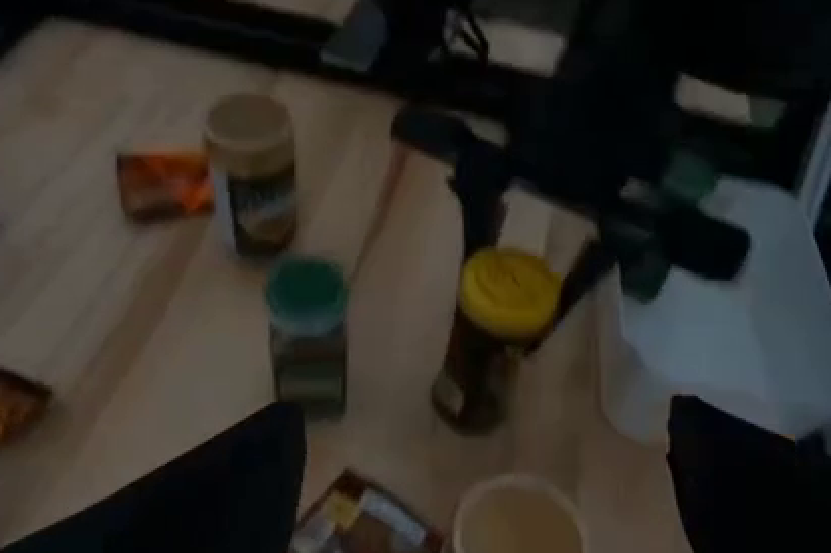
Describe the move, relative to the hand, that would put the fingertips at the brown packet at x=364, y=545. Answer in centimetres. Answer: Left by 4.6 centimetres, then down by 18.2 centimetres, then forward by 19.5 centimetres
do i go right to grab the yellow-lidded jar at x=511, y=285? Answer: Yes
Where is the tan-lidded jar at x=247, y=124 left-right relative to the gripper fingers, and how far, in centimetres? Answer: Left by 12.6 centimetres
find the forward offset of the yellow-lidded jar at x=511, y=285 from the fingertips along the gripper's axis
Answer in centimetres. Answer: 20.7 centimetres
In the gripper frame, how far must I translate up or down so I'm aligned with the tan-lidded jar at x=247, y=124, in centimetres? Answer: Up by 3.0 centimetres
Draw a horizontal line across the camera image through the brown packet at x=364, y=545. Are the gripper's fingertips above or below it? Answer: Above
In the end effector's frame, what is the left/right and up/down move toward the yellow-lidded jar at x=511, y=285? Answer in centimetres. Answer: Right by 2.9 centimetres, then down by 3.8 centimetres
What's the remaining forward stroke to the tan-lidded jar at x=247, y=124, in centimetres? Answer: 33.3 centimetres
